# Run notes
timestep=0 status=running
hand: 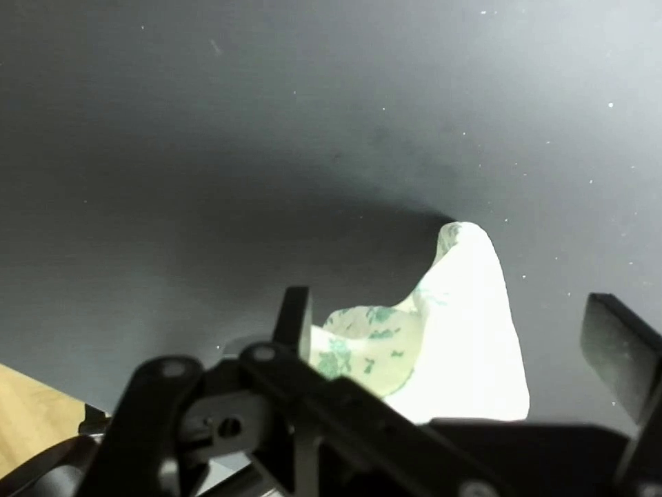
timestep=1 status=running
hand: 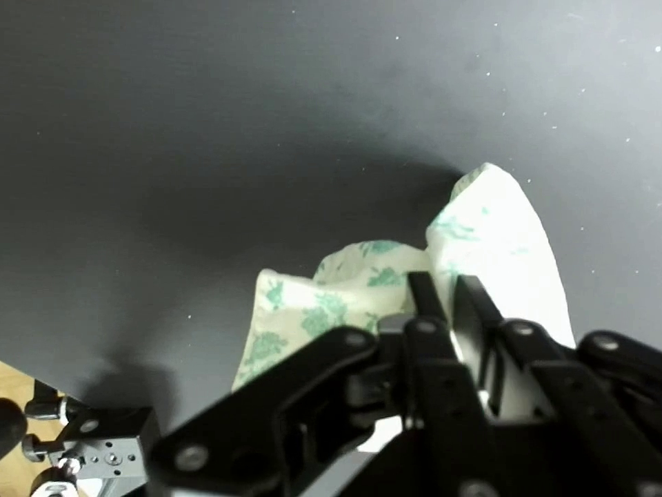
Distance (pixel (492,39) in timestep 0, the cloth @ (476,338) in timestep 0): 0.24 m
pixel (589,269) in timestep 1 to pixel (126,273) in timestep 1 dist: 0.36 m
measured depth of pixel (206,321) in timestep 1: 0.42 m
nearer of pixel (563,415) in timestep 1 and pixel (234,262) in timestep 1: pixel (563,415) in timestep 1
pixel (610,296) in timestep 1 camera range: 0.40 m
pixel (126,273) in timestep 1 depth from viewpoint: 0.40 m
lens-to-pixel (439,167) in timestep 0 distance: 0.40 m
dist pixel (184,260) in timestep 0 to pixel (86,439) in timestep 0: 0.19 m
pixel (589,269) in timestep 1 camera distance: 0.39 m
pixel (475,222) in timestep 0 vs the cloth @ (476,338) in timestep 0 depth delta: 0.19 m
